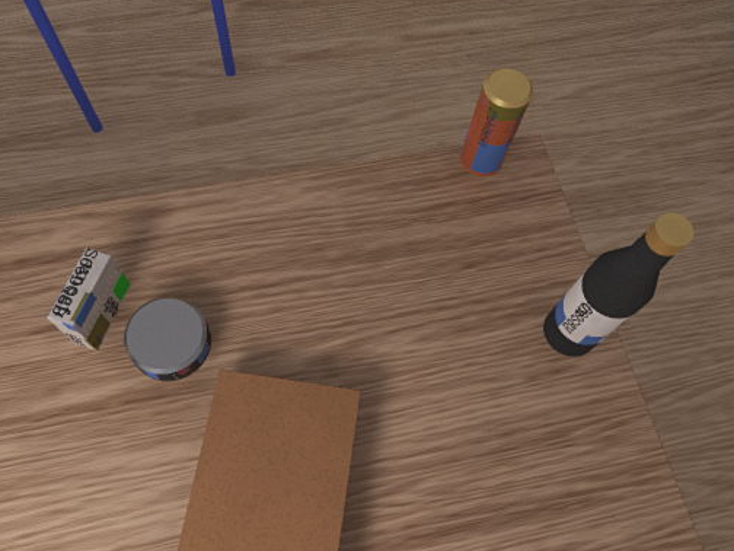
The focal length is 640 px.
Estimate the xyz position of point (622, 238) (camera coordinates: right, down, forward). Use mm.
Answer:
(631, -90, 1592)

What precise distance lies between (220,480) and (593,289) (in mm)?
387

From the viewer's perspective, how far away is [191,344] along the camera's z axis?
25.37 inches

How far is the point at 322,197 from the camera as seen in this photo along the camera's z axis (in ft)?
2.52

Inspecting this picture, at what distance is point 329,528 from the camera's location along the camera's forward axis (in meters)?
0.57

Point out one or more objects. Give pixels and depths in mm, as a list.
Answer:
- can (168, 338): 645 mm
- box (262, 528): 569 mm
- bottle (615, 287): 567 mm

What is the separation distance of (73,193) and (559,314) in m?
1.30

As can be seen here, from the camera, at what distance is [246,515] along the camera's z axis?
0.57 m

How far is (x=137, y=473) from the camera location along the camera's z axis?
0.62 metres

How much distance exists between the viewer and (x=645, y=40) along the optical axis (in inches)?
73.97

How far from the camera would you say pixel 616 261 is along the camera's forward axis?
1.844ft

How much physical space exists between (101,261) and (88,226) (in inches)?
4.82

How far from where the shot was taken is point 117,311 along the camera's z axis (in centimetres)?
68.8

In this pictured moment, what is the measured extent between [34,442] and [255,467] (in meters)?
0.23

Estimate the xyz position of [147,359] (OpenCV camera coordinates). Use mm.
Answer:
(-222, 85, 635)
